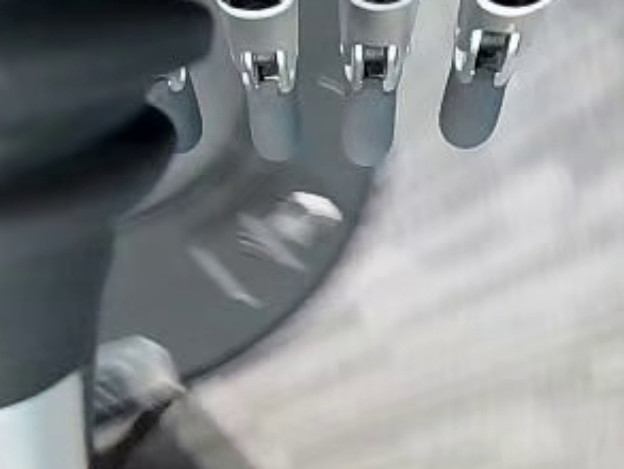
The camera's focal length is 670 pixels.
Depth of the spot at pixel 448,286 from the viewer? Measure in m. Around 0.77 m.
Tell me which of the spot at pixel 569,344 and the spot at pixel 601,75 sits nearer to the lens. The spot at pixel 601,75.
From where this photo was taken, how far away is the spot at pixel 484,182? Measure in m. Around 0.70 m.
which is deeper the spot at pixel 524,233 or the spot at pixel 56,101 The spot at pixel 524,233.
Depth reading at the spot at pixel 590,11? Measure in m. Around 0.58 m.
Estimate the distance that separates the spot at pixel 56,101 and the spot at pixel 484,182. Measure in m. Around 0.67 m.
